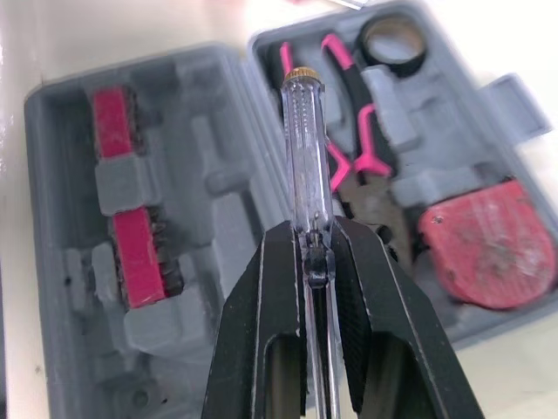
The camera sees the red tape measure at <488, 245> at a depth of one hundred sixty millimetres.
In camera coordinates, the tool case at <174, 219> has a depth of one hundred seventy-nine millimetres.
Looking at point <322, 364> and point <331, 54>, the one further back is point <331, 54>.
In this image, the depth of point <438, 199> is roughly one hundred seventy-three millimetres.
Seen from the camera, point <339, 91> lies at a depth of one hundred ninety-four millimetres.
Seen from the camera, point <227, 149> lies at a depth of one hundred ninety-one millimetres.
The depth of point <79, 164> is one hundred ninety-one millimetres.
